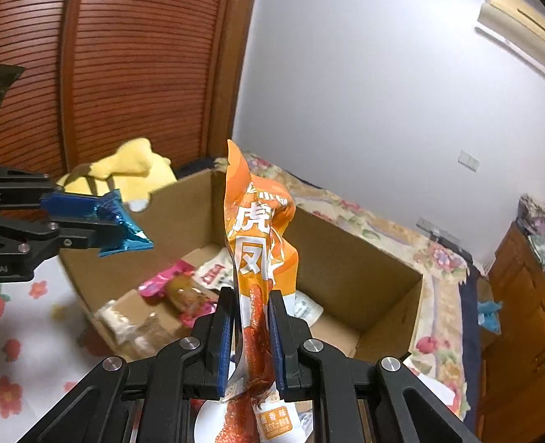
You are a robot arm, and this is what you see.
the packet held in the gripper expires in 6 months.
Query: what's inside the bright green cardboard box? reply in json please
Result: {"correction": "the cardboard box is brown, not bright green", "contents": "a few colourful packets"}
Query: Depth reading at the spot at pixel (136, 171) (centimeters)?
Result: Roughly 62.4 centimeters.
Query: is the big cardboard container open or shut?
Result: open at the top
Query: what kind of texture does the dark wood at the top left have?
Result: horizontal slats
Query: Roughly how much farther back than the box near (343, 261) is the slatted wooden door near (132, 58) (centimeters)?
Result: Around 36.6 centimeters, I think.
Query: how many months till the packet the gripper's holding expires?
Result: it expires in 6 months.
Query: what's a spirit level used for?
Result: it's used to check whether a surface is perfectly horizontal or vertical.
